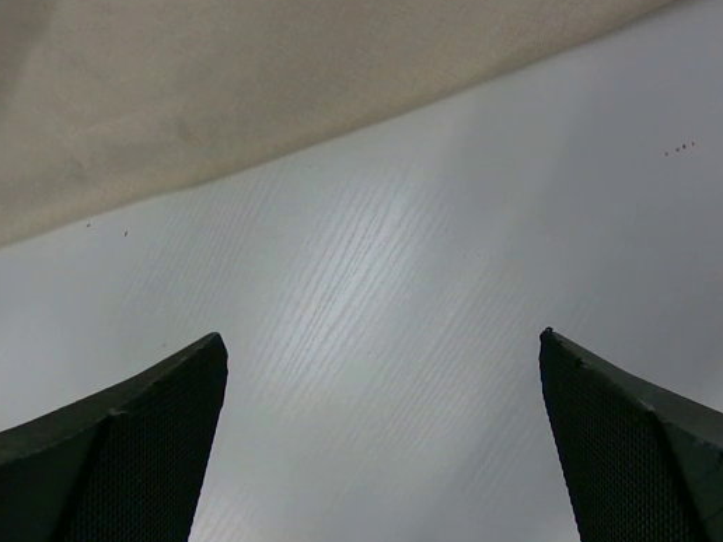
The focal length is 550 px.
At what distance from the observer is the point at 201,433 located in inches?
5.19

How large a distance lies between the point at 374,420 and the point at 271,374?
0.071m

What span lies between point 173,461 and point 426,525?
0.732 ft

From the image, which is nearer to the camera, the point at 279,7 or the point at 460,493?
the point at 460,493

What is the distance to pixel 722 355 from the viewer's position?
0.248m

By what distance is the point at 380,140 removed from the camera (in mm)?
314

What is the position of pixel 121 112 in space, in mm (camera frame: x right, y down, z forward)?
(-166, -110, 385)

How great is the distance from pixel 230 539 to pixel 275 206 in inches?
8.30

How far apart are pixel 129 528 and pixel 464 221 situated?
0.760ft

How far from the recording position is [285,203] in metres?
0.336

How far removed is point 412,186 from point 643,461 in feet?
0.761

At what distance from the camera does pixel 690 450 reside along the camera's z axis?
0.246 ft

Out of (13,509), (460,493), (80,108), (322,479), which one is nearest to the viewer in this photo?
(13,509)

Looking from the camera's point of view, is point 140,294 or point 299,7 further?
point 140,294

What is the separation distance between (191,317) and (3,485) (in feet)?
0.993

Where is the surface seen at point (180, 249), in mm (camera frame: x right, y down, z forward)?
(-119, -14, 365)

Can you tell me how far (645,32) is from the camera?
0.262 meters

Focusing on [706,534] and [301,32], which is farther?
[301,32]

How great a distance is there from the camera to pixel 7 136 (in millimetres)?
426

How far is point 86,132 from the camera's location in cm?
39.7

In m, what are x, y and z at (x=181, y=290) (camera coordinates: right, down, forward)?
(-0.117, 0.013, 0.364)

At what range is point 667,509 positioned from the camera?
0.081 metres

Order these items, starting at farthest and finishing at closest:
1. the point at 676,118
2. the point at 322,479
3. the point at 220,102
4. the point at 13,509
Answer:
the point at 220,102, the point at 322,479, the point at 676,118, the point at 13,509
